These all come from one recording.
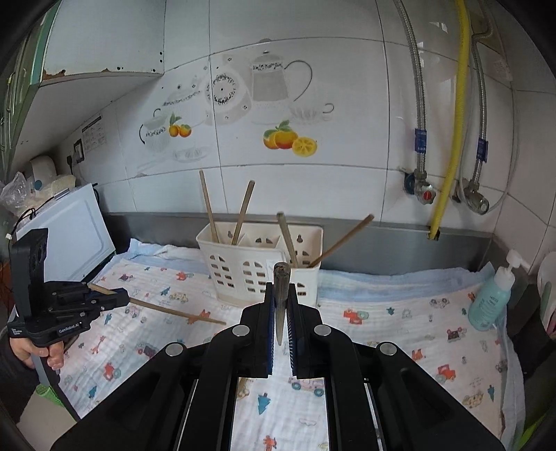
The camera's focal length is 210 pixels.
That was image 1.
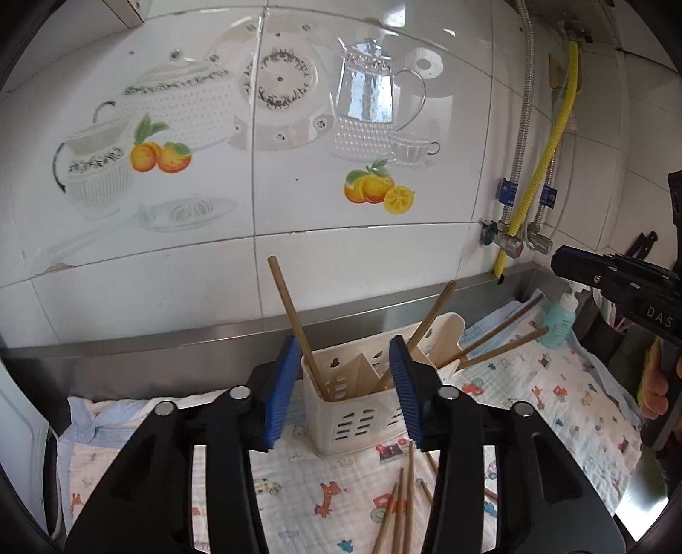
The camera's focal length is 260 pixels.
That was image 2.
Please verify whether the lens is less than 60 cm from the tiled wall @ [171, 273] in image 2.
yes
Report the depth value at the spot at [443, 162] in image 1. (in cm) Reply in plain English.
29.7 cm from the camera.
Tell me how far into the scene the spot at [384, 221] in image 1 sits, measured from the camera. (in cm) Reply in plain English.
Around 39.5 cm.
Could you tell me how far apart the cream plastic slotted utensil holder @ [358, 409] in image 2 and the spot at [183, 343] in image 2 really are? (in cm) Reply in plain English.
About 21.0 cm.
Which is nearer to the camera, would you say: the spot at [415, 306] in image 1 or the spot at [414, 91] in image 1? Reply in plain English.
Going with the spot at [414, 91] in image 1.
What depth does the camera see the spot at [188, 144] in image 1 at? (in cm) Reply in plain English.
Estimated at 40.9 cm.
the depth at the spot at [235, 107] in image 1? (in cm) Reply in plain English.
The spot at [235, 107] in image 1 sits about 34.9 cm away.
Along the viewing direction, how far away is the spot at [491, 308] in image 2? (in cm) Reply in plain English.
I'd estimate 51.2 cm.
